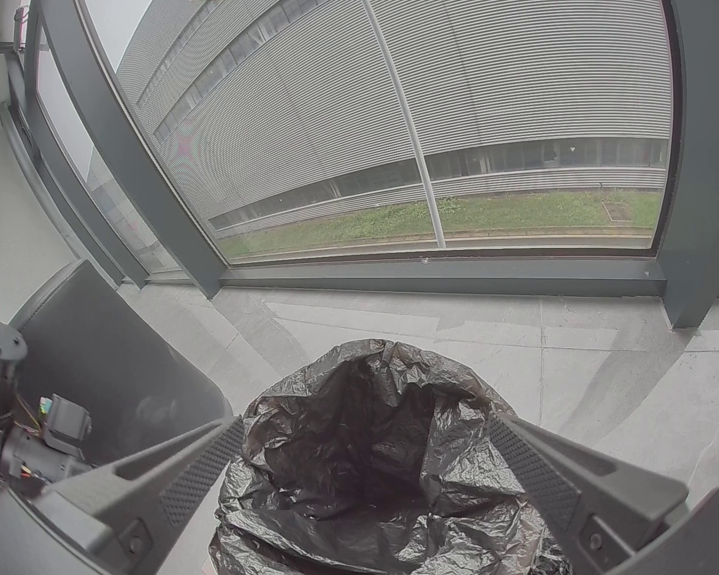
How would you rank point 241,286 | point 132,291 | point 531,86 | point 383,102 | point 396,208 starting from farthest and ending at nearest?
point 132,291, point 241,286, point 396,208, point 383,102, point 531,86

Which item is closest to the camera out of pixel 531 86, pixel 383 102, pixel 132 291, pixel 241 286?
pixel 531 86

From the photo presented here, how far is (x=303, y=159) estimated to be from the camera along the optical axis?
1.913 ft

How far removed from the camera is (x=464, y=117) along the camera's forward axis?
387 mm

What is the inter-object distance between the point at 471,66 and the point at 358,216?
0.409 m

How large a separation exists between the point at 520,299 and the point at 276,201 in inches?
26.53

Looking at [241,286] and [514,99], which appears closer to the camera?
[514,99]

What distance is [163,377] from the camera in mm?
378

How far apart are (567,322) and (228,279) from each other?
3.728ft

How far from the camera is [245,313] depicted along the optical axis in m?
0.846

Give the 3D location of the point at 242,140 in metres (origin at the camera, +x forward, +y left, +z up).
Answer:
(0.608, 0.315, 0.394)

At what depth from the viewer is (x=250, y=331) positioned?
750 millimetres

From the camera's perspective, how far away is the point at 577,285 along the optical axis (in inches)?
16.06

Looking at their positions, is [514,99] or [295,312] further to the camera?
[295,312]

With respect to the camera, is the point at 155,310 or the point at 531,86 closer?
the point at 531,86

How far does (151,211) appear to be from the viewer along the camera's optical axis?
31.69 inches

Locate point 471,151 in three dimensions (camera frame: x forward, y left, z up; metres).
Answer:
(0.425, -0.208, 0.250)

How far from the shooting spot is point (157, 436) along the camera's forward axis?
1.053 feet

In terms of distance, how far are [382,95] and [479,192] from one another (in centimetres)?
26.4

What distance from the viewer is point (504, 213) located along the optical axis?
0.475 metres

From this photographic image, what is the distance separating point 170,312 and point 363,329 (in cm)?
113.7

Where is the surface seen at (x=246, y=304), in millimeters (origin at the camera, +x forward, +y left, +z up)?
(886, 404, -61)

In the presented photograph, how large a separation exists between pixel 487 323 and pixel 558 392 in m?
0.184
